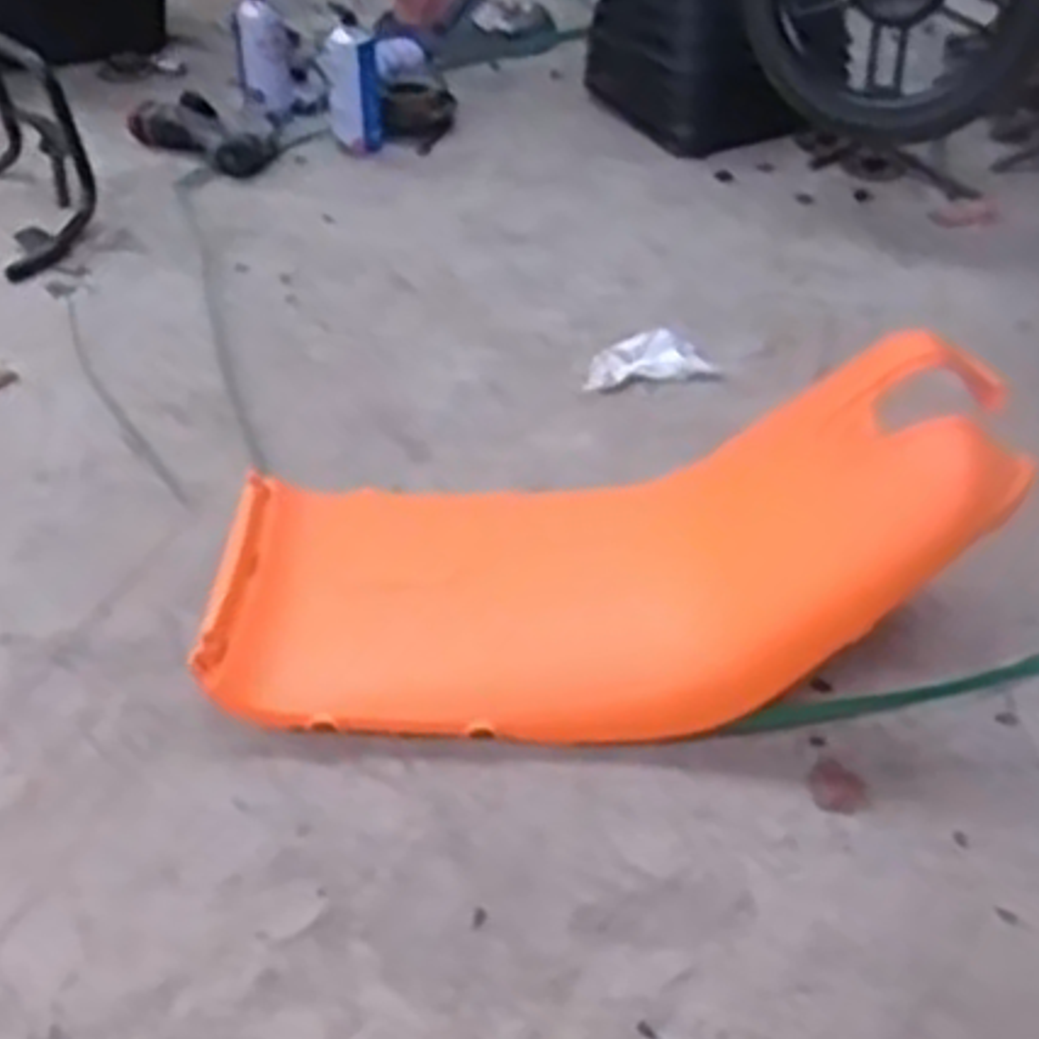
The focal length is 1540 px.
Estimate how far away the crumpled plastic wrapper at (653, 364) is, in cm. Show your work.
Edges: (584, 390), (721, 373)
True span ~ 15.7 cm
Span in the image = sqrt((721 - 584)**2 + (390 - 373)**2) = 138 px
Distance from the camera = focal length * true span / span in the image = 1540 * 15.7 / 138 = 175.2 cm
